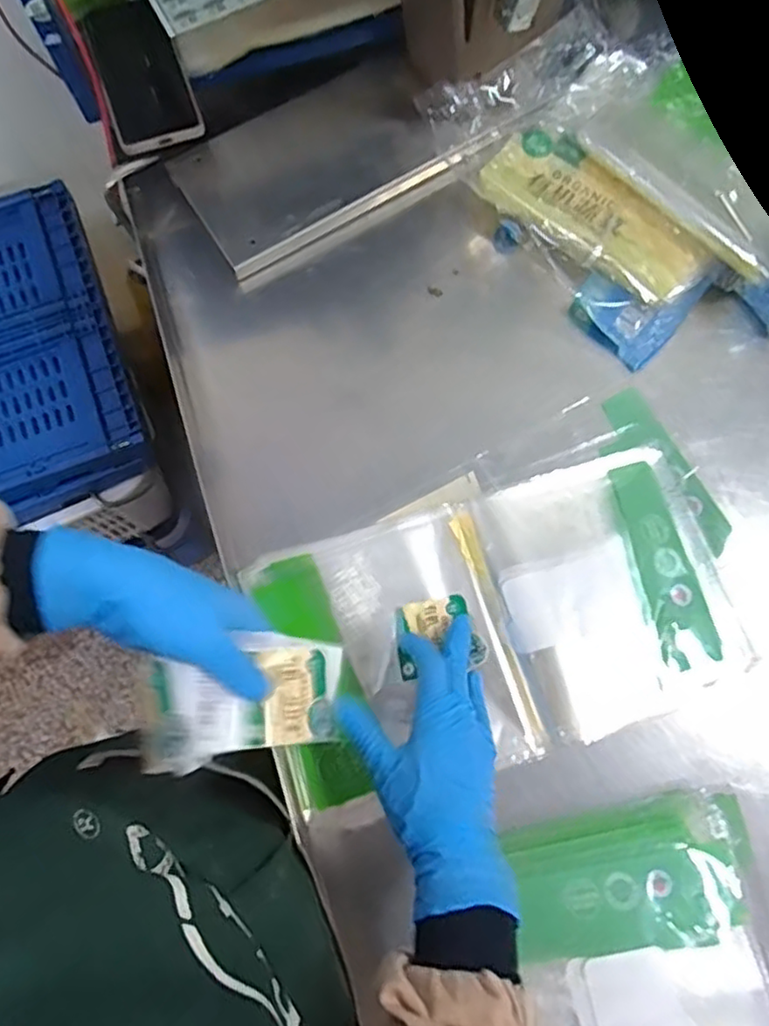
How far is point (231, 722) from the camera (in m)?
0.416
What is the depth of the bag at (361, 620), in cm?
52.9
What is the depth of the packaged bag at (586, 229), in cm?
62.6
